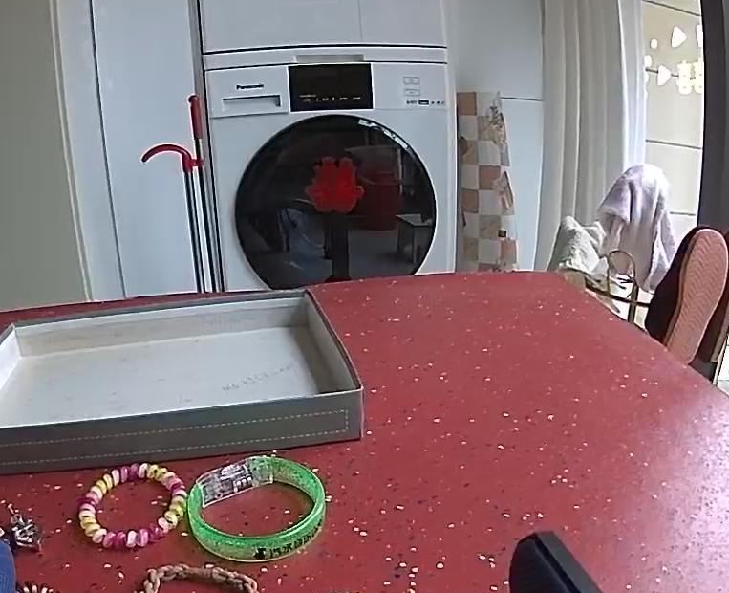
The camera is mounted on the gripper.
Depth order question: does the spot at (x=692, y=308) come after the spot at (x=100, y=134) going away from the camera? (yes/no)
No
Is distance camera to the spot at (x=310, y=592) smaller than 20 in? (yes/no)
Yes
the spot at (x=464, y=168) or the spot at (x=187, y=342) nearer to camera
The spot at (x=187, y=342), by the look of it.
